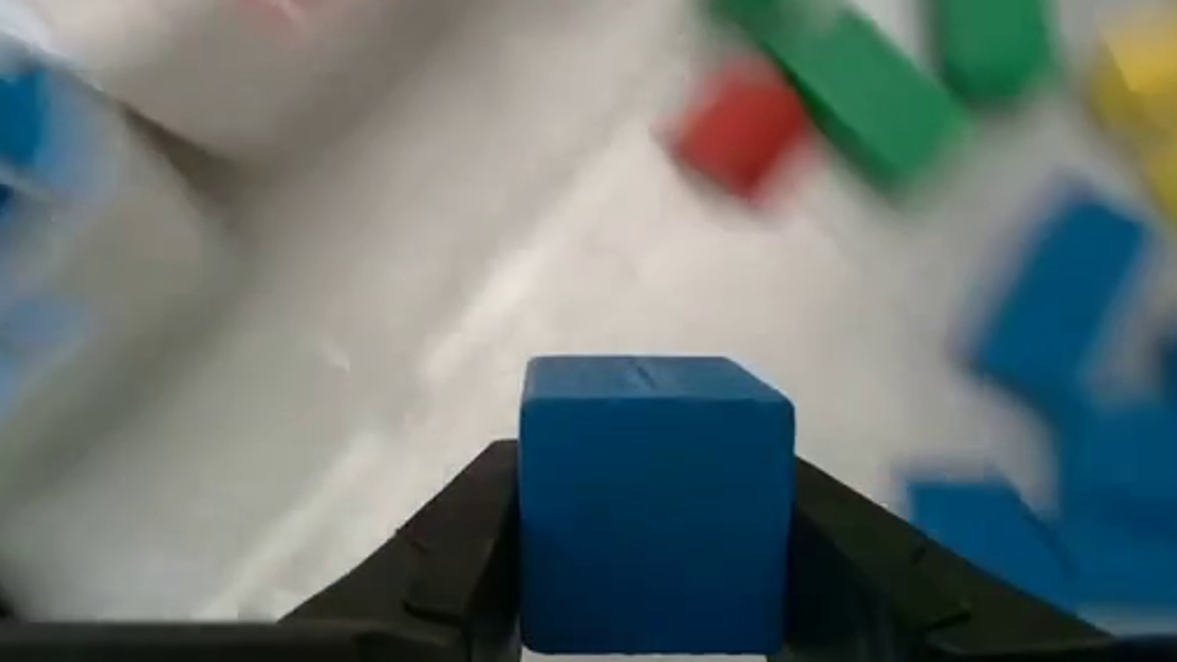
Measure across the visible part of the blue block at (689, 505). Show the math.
Real span ≈ 2.9 cm
Opposite edges: (520, 505), (791, 505)
Span in the image = 791 − 520 = 271 px
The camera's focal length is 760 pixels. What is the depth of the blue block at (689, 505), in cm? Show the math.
Distance from the camera = focal length × real span / span in the image = 760 × 2.9 / 271 = 8.1 cm
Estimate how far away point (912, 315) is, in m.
0.22
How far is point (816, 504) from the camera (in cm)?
8.2
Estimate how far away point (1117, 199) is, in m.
0.23
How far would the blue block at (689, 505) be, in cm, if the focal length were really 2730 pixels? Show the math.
Distance from the camera = focal length × real span / span in the image = 2730 × 2.9 / 271 = 29.2 cm
